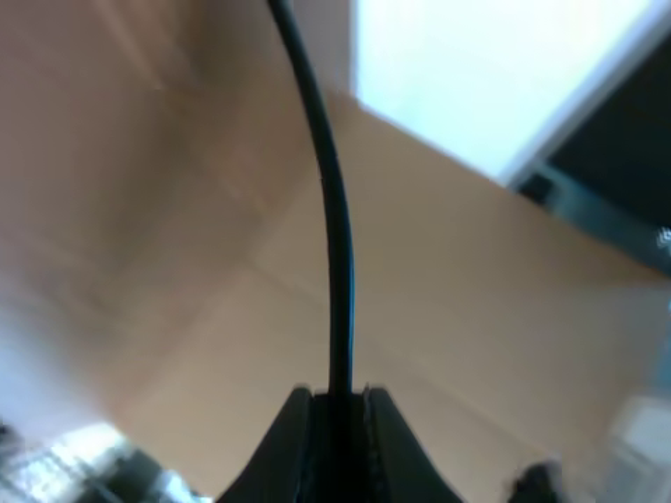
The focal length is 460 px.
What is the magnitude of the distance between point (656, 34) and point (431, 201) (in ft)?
1.540

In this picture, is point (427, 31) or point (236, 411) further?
point (236, 411)

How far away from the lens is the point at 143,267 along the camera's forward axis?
0.584 meters

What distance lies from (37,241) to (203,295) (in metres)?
0.434

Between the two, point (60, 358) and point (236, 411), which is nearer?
point (60, 358)

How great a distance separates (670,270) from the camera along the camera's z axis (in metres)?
0.854

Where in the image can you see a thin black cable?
[336,252]

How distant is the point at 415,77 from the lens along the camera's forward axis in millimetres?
796

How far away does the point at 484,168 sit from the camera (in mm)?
927

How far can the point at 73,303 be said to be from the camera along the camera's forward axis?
49.8cm

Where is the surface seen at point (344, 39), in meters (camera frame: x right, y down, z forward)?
(0.014, -0.333, 0.712)

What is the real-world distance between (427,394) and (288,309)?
0.309 metres

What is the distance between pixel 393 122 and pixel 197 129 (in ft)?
1.802

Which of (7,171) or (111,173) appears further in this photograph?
(111,173)

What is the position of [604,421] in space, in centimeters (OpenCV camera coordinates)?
(48.6, 30.7, 80.5)

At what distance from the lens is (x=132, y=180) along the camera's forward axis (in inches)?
18.31

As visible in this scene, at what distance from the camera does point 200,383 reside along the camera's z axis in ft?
2.892

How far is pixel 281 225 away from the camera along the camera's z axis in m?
0.932
